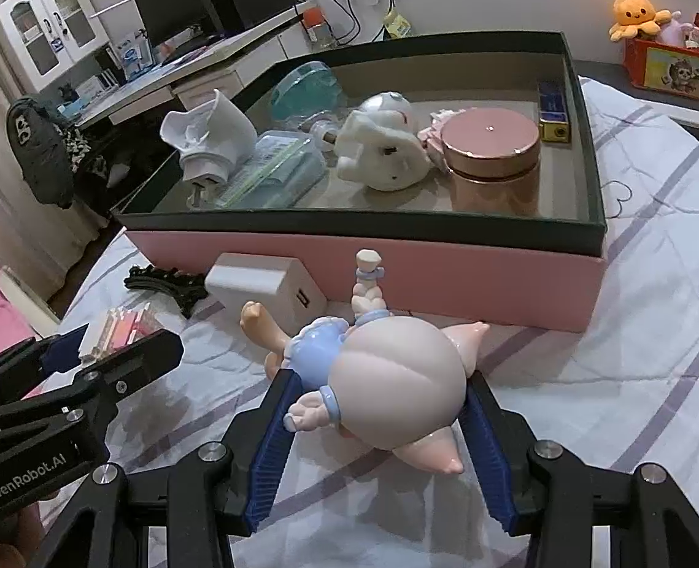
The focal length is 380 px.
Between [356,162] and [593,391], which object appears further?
[356,162]

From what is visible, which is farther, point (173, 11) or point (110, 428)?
point (173, 11)

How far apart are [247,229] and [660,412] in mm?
193

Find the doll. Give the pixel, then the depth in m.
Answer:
(383,386), 0.094 m

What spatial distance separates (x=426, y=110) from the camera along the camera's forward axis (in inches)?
11.18

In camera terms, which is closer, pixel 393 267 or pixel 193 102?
pixel 393 267

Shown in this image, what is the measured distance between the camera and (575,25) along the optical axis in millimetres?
847

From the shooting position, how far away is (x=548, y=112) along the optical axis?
21.1cm

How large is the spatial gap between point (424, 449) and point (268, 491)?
0.042 metres

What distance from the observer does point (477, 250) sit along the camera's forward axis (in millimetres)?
124

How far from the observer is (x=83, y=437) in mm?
90

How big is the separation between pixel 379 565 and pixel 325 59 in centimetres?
38.3

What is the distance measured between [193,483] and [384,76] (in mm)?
343

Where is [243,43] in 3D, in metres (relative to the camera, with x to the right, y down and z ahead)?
(-0.334, -0.725, 0.948)

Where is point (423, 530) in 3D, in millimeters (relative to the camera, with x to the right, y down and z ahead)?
(25, 87, 111)

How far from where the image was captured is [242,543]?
0.124 metres

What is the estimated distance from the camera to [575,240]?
0.343ft

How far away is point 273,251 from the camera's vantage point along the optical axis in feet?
0.569
